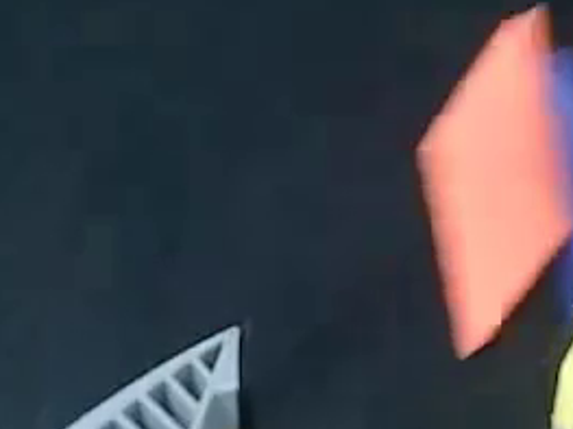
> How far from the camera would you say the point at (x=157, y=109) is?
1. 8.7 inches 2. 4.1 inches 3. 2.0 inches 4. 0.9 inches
1. 8.7 inches
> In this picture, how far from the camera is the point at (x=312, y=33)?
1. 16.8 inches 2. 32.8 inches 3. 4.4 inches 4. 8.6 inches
4. 8.6 inches
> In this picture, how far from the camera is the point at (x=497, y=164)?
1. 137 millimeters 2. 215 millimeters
2. 215 millimeters
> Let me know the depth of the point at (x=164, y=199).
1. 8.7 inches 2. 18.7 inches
1. 8.7 inches
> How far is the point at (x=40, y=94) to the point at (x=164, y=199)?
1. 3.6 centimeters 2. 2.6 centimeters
1. 3.6 centimeters
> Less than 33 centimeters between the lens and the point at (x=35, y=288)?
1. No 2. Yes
2. Yes
